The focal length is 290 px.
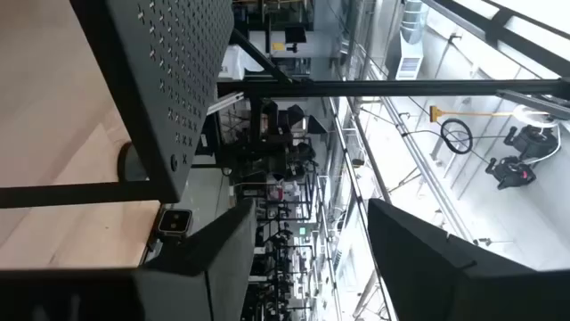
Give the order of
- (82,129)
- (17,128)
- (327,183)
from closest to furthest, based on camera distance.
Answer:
(17,128) → (82,129) → (327,183)

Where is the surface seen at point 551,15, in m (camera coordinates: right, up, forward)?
(1.464, 0.818, 1.586)

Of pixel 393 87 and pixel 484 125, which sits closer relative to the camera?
pixel 393 87

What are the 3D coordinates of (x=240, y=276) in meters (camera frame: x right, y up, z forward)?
(-0.013, -0.032, 0.082)

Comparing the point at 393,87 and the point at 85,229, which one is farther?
the point at 393,87

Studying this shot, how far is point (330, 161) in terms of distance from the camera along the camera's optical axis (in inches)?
190.13

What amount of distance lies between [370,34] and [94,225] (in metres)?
4.42

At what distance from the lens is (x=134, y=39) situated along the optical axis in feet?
0.41

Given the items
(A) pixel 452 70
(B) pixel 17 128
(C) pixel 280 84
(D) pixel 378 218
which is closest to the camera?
(D) pixel 378 218

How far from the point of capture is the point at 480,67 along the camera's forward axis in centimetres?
258.5

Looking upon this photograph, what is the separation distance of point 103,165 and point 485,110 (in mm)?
3160

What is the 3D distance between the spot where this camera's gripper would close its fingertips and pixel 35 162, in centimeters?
24.0

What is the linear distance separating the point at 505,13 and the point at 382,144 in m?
2.27

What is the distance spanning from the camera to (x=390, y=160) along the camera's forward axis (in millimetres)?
3818

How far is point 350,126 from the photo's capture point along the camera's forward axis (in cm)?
467.6

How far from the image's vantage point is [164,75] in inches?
6.02

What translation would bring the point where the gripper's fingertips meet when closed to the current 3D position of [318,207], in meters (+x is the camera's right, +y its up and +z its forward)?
(0.493, -0.694, 4.586)

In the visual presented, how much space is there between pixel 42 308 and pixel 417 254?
0.07 metres

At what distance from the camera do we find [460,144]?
9.620 ft

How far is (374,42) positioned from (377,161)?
1.72 meters

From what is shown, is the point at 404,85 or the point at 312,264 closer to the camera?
the point at 404,85

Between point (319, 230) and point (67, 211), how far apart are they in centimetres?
461.0

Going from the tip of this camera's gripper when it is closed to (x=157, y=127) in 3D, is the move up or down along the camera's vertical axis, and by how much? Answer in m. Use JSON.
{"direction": "up", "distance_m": 0.037}

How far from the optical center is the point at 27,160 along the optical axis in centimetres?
21.8

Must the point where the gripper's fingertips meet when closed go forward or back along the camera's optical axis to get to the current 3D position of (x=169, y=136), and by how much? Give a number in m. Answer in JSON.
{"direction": "forward", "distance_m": 0.051}

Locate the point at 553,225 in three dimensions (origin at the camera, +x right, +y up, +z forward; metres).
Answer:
(1.973, -0.457, 2.116)

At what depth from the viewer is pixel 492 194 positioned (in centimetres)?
264.9
